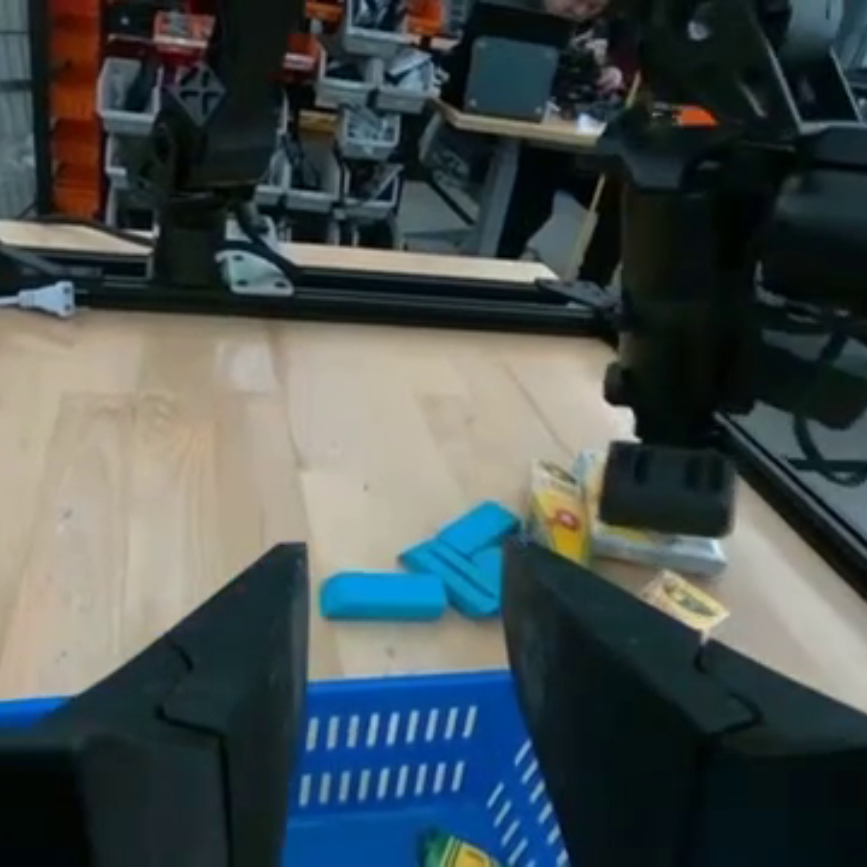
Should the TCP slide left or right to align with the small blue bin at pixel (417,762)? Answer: Right.
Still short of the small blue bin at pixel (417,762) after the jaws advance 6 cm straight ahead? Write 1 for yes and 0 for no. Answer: 1
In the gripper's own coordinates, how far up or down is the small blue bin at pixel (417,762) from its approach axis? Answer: 14.9 cm down.
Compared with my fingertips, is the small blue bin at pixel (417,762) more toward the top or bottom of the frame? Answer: Bottom.
